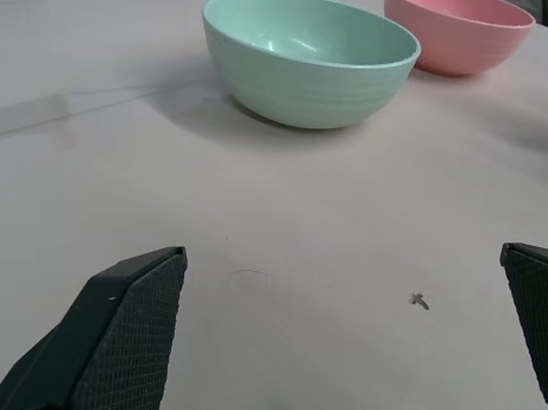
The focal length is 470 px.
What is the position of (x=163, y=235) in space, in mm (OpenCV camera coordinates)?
(-49, 14, 212)

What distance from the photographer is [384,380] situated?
0.525ft

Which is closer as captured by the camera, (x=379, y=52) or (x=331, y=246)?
(x=331, y=246)

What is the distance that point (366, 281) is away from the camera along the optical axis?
0.661 ft

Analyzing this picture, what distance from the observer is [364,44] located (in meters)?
0.34

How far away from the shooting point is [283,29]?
0.37 m

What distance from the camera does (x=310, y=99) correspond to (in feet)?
0.88

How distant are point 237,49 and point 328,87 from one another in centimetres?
5.4

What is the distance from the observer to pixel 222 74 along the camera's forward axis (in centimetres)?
28.6

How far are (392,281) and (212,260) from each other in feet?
0.26

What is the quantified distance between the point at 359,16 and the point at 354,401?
0.922 ft

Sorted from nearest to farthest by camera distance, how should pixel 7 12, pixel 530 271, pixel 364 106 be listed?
pixel 530 271
pixel 364 106
pixel 7 12

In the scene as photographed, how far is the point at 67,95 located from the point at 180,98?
0.232 ft

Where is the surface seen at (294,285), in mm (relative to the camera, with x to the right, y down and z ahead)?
(9, 34, 196)

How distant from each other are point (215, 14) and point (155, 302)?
276 mm

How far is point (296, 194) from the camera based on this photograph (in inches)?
9.74

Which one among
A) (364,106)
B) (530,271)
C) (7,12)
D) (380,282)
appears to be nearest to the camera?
(530,271)

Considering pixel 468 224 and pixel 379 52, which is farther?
pixel 379 52

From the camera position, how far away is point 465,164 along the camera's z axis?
29.7 cm

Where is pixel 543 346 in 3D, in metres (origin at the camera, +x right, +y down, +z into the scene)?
(0.050, 0.026, 0.083)

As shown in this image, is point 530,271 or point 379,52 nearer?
point 530,271

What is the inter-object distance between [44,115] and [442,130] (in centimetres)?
26.1

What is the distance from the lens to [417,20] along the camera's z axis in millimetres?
384
